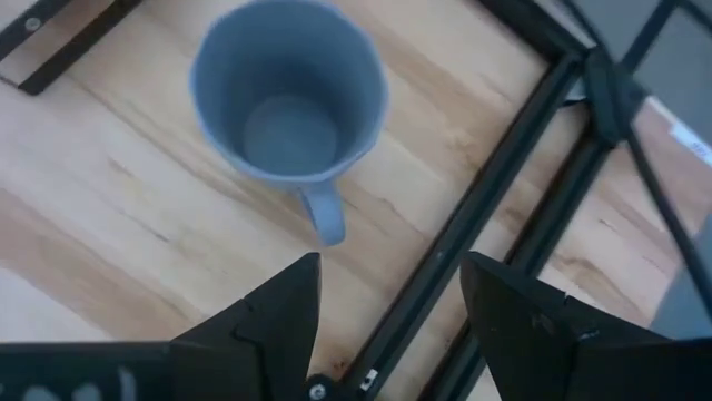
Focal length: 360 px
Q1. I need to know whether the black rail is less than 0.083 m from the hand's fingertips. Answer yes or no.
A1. no

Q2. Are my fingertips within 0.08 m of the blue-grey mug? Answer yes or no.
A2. no

